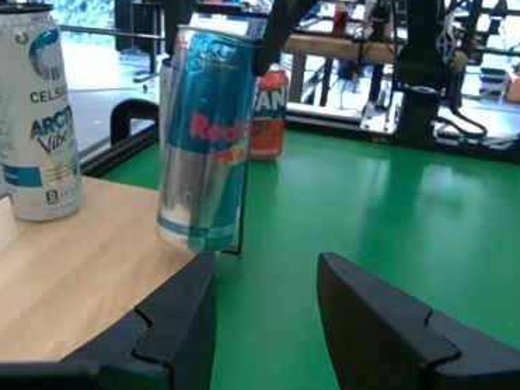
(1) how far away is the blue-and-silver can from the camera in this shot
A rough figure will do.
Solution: approx. 274 mm
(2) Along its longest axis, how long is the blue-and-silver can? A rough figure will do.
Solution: approx. 136 mm
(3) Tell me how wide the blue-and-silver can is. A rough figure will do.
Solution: approx. 57 mm
